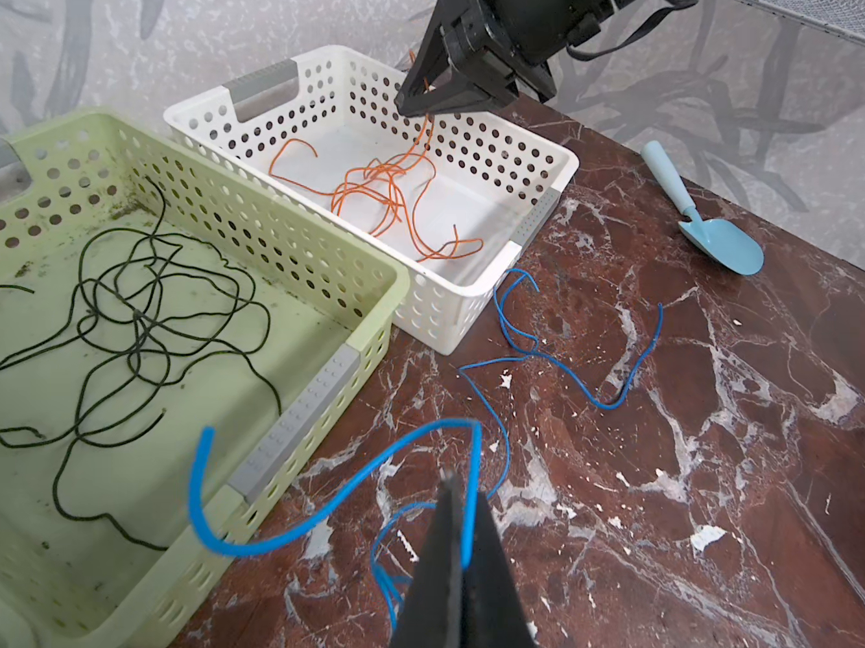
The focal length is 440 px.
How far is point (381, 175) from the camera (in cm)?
46.8
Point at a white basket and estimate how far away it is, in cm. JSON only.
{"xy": [502, 171], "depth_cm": 45.5}
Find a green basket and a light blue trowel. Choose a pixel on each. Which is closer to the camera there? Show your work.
Green basket: at (100, 595), depth ≈ 21.4 cm
Light blue trowel: at (723, 242), depth ≈ 48.0 cm
Depths: 21.4 < 48.0
Closer to the camera: green basket
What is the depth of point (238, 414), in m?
0.283
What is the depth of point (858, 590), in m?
0.276
